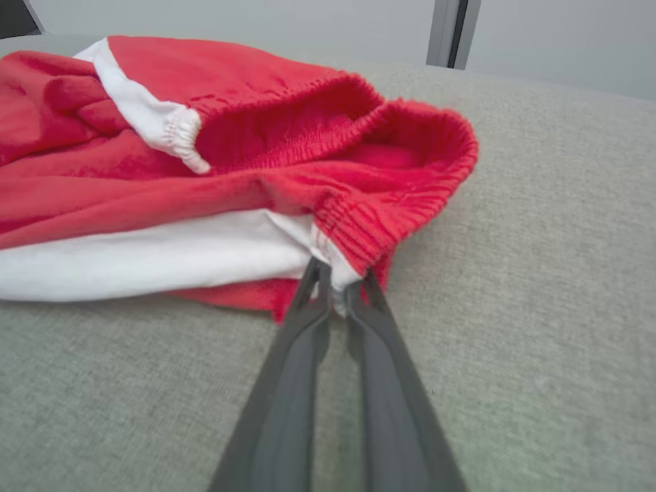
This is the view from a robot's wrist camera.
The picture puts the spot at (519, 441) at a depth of 89 mm.
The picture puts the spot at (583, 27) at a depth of 428 mm.
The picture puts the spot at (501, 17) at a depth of 463 mm.
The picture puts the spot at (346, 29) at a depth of 549 mm.
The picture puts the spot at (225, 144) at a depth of 147 mm.
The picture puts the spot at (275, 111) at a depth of 144 mm.
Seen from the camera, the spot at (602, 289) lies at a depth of 118 mm.
